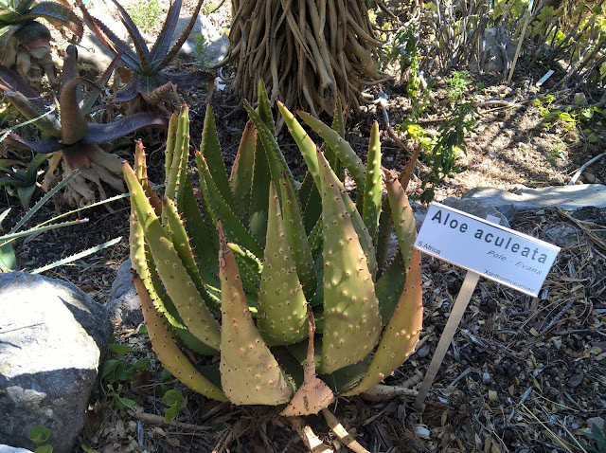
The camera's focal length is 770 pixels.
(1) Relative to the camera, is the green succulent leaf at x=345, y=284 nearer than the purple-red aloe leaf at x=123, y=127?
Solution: yes
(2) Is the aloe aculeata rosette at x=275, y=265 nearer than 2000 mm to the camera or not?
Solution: yes
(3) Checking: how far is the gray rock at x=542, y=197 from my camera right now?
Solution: 181.2 cm
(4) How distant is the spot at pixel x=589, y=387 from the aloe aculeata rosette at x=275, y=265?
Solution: 64.4 cm
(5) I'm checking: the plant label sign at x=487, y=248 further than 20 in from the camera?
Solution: yes
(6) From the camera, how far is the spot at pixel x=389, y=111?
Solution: 227.7 cm
